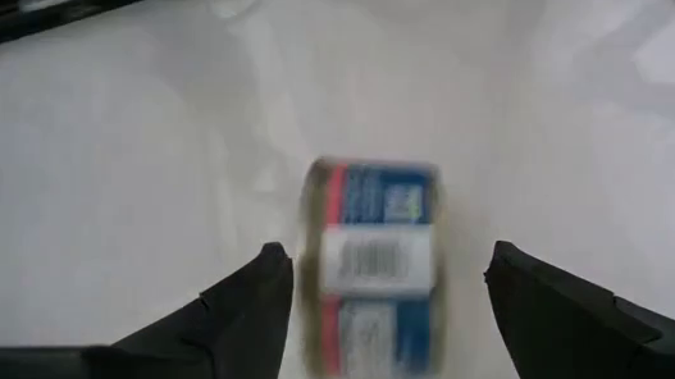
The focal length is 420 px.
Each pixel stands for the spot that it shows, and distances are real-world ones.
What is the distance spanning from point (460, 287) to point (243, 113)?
0.556 feet

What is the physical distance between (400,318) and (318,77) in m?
0.195

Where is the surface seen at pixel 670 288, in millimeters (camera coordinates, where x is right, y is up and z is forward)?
(145, -43, 173)

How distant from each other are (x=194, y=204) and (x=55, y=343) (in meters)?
0.099

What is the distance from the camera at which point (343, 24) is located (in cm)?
29.1

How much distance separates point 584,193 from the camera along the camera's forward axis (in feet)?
0.658

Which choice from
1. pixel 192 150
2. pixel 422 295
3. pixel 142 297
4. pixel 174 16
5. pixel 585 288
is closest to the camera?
pixel 585 288

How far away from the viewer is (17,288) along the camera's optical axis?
237mm

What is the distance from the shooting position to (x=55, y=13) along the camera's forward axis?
34.6cm

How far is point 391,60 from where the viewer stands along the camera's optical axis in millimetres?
267

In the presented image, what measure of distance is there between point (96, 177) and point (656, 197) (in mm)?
315

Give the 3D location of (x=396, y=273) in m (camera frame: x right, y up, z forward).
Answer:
(0.016, -0.023, 0.111)

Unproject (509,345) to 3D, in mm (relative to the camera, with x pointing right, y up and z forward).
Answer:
(39, -35, 92)

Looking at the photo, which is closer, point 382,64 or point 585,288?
point 585,288

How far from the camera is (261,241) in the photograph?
222 mm

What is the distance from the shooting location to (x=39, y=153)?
286mm

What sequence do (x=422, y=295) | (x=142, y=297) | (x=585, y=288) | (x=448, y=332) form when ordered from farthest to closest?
1. (x=142, y=297)
2. (x=448, y=332)
3. (x=422, y=295)
4. (x=585, y=288)

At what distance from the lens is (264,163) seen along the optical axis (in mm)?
247

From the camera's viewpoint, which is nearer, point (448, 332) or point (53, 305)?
point (448, 332)

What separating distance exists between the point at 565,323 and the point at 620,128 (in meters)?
0.189

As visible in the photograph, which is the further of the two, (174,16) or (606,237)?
(174,16)

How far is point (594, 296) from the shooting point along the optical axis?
0.072 meters

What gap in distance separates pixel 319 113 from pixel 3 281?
207 millimetres
